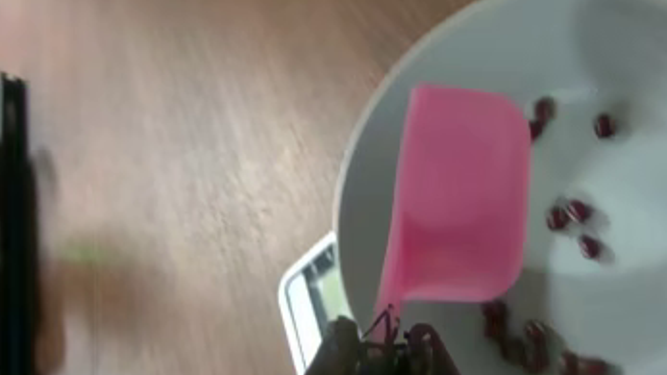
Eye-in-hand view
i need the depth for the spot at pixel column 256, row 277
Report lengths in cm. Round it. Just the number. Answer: 33
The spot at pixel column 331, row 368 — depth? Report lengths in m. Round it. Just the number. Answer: 0.08
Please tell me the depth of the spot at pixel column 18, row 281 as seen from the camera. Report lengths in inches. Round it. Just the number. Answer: 19
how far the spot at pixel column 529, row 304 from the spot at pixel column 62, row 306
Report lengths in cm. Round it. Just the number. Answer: 36
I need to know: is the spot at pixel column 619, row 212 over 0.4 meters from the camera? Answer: nope
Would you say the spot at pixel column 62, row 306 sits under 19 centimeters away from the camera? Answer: nope
